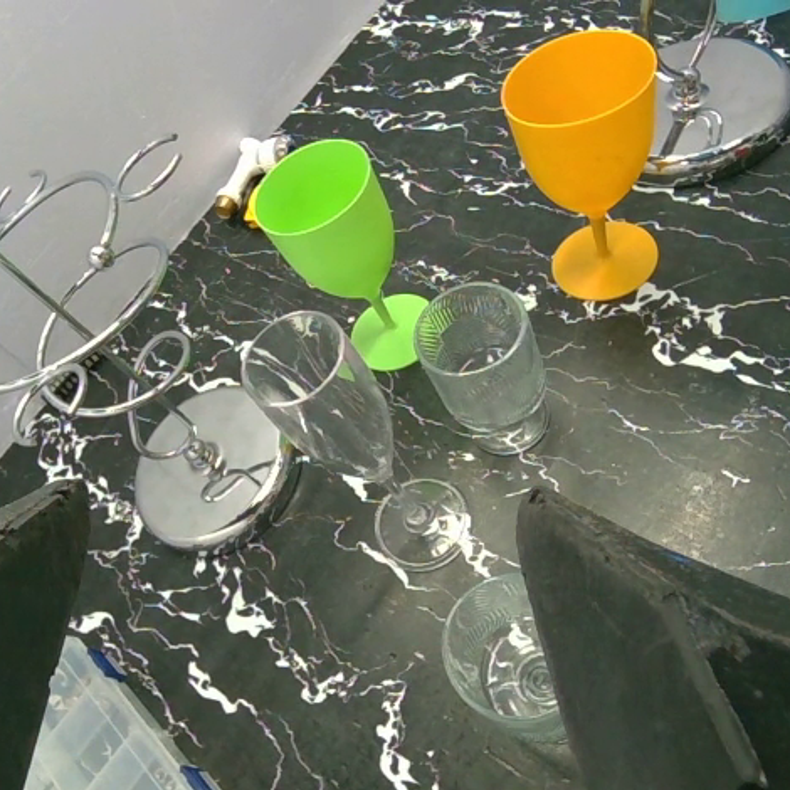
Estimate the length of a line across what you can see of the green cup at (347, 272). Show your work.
True size ≈ 18.4 cm
Edge pixels: (296, 152), (390, 371)
Apparent size = sqrt((390 - 296)^2 + (371 - 152)^2) = 238 px
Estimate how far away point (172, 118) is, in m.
0.725
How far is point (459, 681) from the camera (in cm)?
33.4
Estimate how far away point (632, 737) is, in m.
0.098
